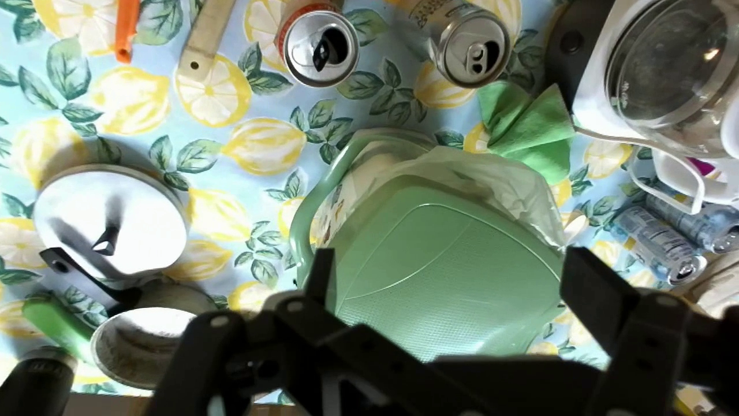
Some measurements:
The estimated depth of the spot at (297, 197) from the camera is 53 cm.
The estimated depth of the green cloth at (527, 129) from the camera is 49 cm.
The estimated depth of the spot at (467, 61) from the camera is 31 cm.
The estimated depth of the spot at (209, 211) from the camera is 51 cm.
